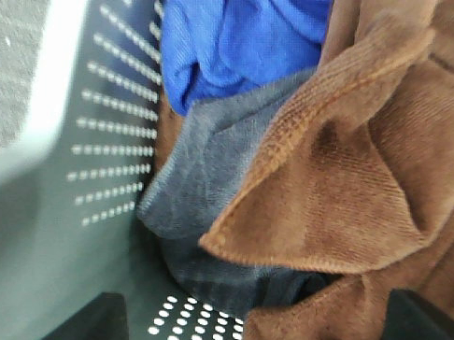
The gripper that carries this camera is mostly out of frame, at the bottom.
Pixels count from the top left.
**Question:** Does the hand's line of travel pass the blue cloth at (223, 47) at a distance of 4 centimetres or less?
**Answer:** no

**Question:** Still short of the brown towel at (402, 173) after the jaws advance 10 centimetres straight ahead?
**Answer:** no

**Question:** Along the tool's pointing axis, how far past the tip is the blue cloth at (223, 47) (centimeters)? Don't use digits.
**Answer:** twelve centimetres

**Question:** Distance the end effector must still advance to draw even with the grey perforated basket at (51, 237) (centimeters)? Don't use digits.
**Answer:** five centimetres

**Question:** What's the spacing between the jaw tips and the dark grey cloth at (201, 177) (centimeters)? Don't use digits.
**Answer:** ten centimetres

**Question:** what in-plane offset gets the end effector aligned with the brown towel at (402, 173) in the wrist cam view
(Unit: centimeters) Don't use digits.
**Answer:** five centimetres to the right, then two centimetres up

